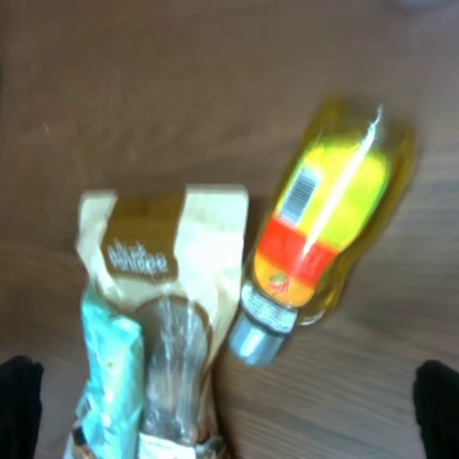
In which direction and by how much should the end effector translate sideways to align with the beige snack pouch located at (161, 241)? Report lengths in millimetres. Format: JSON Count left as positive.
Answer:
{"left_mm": 52}
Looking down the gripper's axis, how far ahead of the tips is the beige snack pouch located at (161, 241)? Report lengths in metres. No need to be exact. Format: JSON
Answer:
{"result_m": 0.17}
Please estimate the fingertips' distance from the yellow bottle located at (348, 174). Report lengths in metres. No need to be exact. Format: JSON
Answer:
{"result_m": 0.15}
